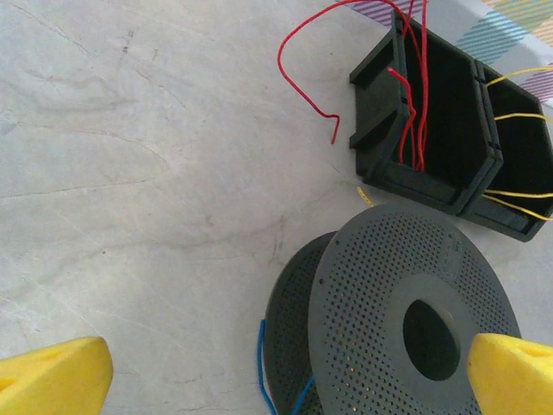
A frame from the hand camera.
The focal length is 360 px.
Relative to the jaws, the side-to-side position of the perforated spool at (400, 318) is eight centimetres right.
The bin at (437, 118) lies to the gripper's right.
Only counting the approach direction, the bin at (437, 118) is forward of the fingertip plane by thirty-six centimetres.
The along-axis distance from the fingertips to the perforated spool at (400, 318) works out to eleven centimetres.
